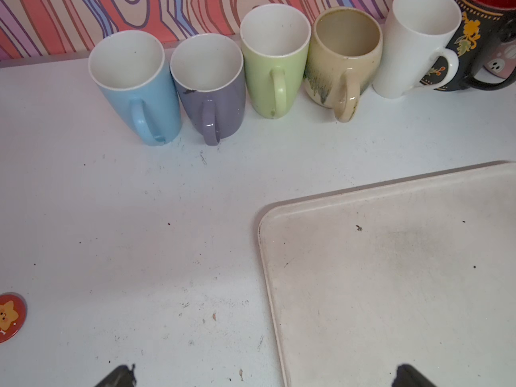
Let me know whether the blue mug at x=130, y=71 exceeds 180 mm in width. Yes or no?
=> No
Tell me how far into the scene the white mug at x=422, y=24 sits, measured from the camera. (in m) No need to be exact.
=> The white mug at x=422, y=24 sits about 0.35 m away.
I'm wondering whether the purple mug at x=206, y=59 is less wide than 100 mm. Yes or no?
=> Yes
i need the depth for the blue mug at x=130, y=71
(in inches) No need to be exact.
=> The depth is 13 in.
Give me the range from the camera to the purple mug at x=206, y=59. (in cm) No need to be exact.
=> It's roughly 34 cm from the lens.
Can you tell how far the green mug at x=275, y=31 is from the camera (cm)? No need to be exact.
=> It's 33 cm away.
